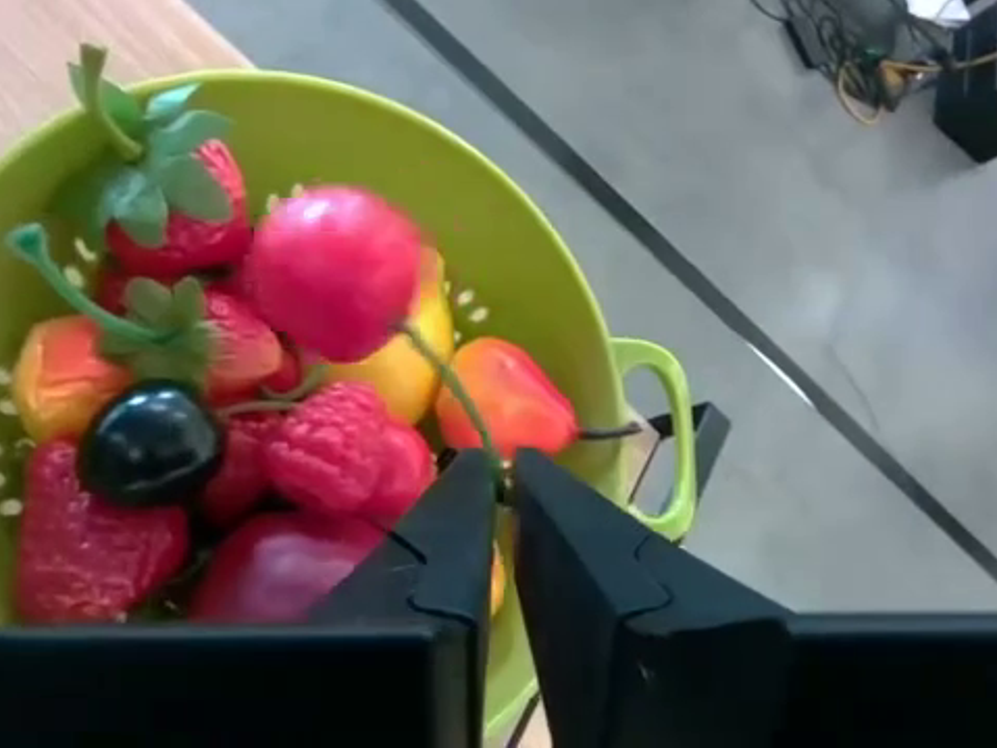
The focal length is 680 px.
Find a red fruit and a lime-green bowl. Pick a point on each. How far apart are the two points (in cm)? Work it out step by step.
Red fruit: pixel (100, 551), depth ≈ 12.2 cm
Lime-green bowl: pixel (321, 132), depth ≈ 16.3 cm
Offset in the image plane ≈ 9.5 cm
Depth offset = 16.3 − 12.2 = 4.1 cm
Total distance = √(offset in the image plane² + depth offset²) = √(9.5² + 4.1²) = 10.3 cm
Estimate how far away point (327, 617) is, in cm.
5.8
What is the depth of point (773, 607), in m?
0.059
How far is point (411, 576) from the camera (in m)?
0.066
